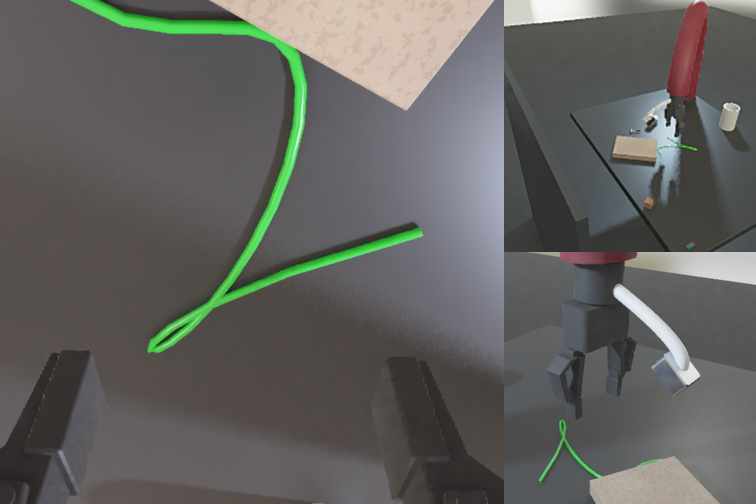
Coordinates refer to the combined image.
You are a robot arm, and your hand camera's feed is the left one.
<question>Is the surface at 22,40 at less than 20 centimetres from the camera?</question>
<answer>Yes</answer>
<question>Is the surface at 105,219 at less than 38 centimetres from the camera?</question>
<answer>Yes</answer>
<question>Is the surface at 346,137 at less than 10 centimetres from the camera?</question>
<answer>No</answer>
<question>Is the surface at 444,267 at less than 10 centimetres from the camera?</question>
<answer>No</answer>
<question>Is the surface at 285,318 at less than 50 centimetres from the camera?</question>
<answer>Yes</answer>
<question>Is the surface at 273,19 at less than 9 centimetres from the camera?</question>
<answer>No</answer>
